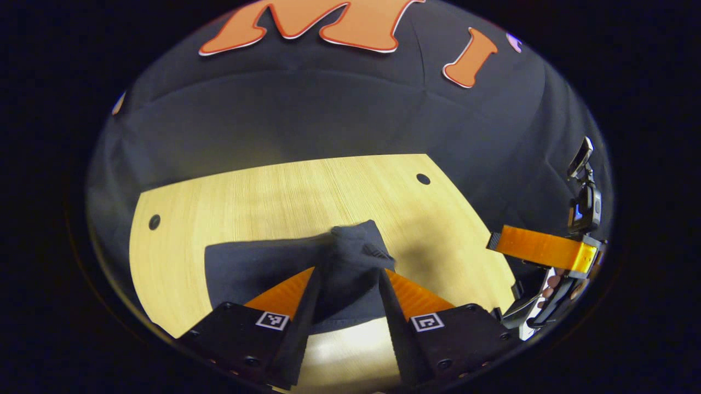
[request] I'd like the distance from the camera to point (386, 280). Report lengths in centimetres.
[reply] 11.9
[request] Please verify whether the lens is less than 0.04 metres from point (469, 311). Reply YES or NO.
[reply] NO
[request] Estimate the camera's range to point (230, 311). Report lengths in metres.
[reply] 0.057
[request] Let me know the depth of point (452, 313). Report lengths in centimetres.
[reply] 6.1
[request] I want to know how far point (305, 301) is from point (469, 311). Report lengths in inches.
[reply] 3.8
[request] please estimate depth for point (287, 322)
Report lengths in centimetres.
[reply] 6.3
